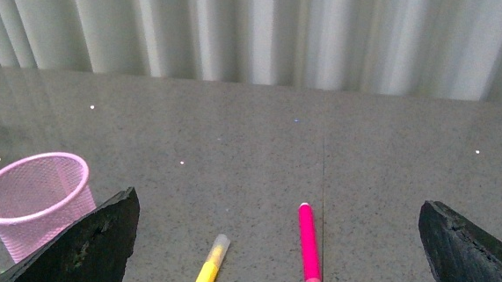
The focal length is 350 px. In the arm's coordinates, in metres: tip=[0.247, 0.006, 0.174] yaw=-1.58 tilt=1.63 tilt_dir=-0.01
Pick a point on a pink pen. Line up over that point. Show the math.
Pink pen: at (313, 278)
Going straight down, the gripper lands: below the picture
Error right in the picture ≈ 0.043 m
Error up in the picture ≈ 0.147 m
Picture right, in the arm's axes = (cos(yaw), sin(yaw)) = (cos(-1.58), sin(-1.58)) = (-0.009, -1.000)
Picture up, in the arm's axes = (-sin(yaw), cos(yaw)) = (1.000, -0.009)
Move = error right · picture right + error up · picture up = 0.043 · (-0.009, -1.000) + 0.147 · (1.000, -0.009) = (0.147, -0.044) m
New position = tip + move = (0.247, 0.006) + (0.147, -0.044) = (0.394, -0.038) m
Length of the move = √(0.147² + (-0.044)²) = 0.153 m
Lined up to begin with (within 0.02 m)? 0.153 ≥ 0.02, so no
